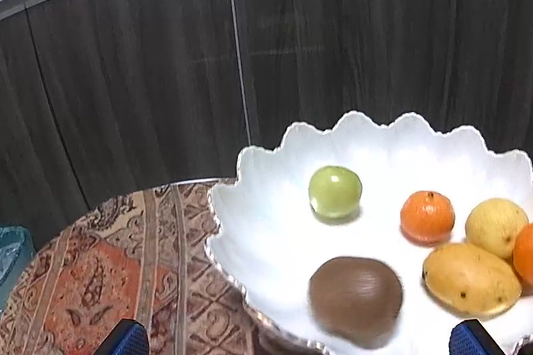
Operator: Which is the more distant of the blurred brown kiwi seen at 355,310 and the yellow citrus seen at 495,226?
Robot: The yellow citrus.
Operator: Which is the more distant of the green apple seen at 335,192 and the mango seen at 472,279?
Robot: The green apple.
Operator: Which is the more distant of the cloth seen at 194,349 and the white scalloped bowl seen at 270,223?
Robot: The white scalloped bowl.
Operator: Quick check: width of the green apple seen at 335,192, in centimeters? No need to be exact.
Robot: 5 centimeters.
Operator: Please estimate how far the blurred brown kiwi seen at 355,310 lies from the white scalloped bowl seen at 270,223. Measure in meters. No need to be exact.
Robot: 0.13 meters.
